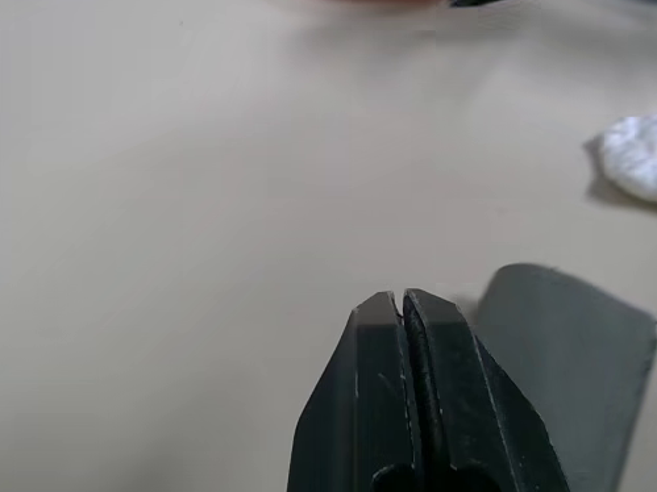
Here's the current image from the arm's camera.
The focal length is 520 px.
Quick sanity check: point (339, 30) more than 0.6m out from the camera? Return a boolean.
false
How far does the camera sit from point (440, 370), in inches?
Around 2.6in.
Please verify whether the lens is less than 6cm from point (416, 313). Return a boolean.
false
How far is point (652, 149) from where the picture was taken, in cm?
It's about 24.0cm away.
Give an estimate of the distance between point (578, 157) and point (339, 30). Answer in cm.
Best guess: 16.4cm.
